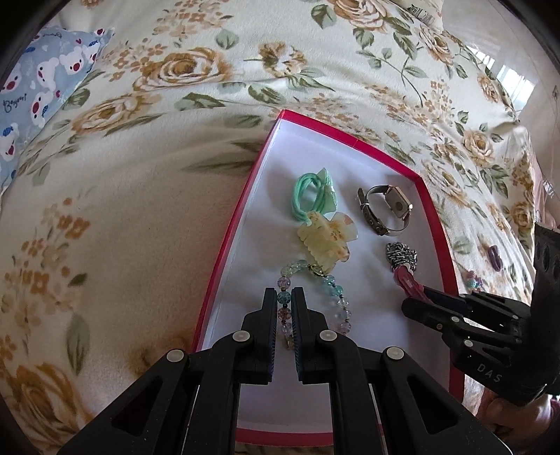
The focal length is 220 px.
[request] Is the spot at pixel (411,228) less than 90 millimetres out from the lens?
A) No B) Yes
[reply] A) No
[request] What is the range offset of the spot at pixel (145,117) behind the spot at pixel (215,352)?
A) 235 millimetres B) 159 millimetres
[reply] B) 159 millimetres
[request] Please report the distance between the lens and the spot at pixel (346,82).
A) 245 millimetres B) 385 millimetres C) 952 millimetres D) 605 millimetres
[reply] B) 385 millimetres
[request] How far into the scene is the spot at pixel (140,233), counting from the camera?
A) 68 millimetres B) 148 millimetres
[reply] B) 148 millimetres
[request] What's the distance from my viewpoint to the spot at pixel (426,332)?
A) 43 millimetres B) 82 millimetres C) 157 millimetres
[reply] C) 157 millimetres
